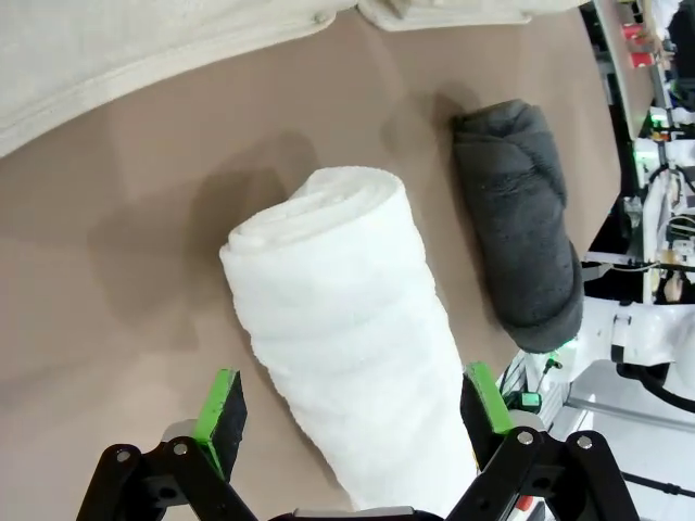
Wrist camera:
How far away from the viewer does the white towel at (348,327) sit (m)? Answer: Estimated at 0.148 metres.
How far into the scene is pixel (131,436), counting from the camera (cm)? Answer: Somewhere near 15.7 centimetres.
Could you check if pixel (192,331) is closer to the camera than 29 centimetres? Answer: Yes.
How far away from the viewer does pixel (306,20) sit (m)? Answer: 0.184 metres from the camera.
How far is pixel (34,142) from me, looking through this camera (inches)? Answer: It's 4.8 inches away.
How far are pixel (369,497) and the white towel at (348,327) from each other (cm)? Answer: Somewhere around 11.2 centimetres.
